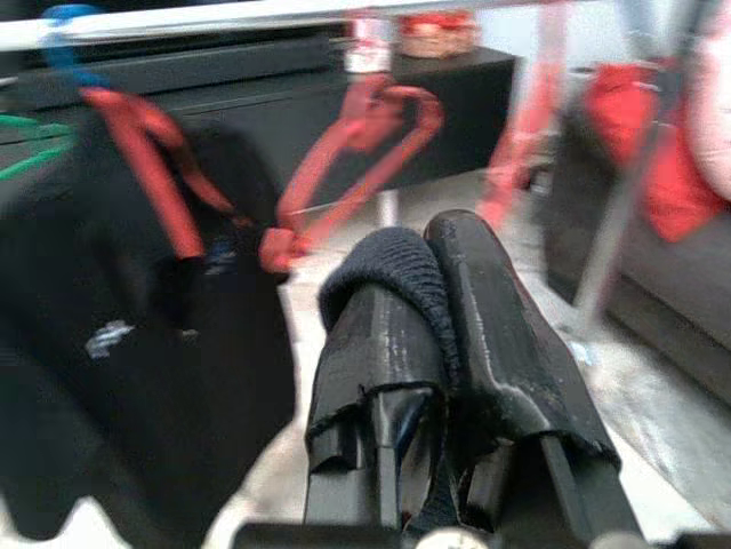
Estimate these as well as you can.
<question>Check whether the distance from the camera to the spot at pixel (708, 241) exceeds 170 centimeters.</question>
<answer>no</answer>
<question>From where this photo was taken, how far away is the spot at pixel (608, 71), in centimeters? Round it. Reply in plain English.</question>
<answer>Looking through the camera, the spot at pixel (608, 71) is about 86 centimeters away.</answer>
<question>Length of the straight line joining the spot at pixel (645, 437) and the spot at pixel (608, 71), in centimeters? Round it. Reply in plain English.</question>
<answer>Measured point to point, the spot at pixel (645, 437) and the spot at pixel (608, 71) are 73 centimeters apart.</answer>
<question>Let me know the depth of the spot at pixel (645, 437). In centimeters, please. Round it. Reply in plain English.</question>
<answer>Measured from the camera, the spot at pixel (645, 437) is 94 centimeters away.</answer>
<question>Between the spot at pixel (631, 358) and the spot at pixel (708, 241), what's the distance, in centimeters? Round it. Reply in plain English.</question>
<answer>The distance of the spot at pixel (631, 358) from the spot at pixel (708, 241) is about 37 centimeters.</answer>
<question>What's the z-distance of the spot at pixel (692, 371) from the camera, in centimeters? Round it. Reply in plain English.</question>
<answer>The spot at pixel (692, 371) sits 94 centimeters from the camera.</answer>
